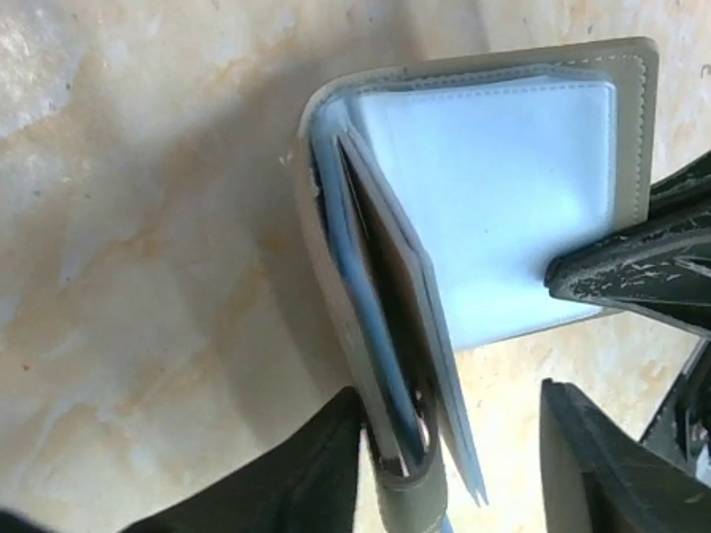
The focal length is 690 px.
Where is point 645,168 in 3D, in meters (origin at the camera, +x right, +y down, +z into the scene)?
(0.078, -0.027, 0.178)

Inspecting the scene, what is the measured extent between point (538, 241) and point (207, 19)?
9.9 cm

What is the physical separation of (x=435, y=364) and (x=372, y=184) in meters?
0.038

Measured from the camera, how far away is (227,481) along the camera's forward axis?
95 millimetres

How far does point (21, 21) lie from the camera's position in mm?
136

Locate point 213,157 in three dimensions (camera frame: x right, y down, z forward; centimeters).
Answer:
(-3.2, -2.5, 16.7)

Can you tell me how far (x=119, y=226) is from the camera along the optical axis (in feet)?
0.504

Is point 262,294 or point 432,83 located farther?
point 262,294

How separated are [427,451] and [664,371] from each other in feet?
1.125

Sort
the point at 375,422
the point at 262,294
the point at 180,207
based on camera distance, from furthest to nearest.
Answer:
the point at 262,294 > the point at 180,207 > the point at 375,422

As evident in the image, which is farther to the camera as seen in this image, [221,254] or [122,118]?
[221,254]

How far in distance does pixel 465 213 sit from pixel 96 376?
0.094 meters

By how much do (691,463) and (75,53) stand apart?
0.500m

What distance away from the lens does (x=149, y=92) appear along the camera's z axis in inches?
6.09

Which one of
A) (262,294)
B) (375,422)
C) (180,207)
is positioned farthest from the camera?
(262,294)

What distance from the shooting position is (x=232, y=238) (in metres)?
0.174

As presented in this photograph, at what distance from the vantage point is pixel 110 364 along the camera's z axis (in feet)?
0.511

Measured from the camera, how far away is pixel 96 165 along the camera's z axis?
148 mm

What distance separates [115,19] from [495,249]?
0.103 m

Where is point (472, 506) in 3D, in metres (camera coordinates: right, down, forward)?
(0.048, 0.099, 0.274)

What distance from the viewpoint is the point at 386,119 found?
0.156 meters

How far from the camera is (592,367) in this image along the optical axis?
0.344 metres

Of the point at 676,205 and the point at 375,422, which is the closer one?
the point at 375,422
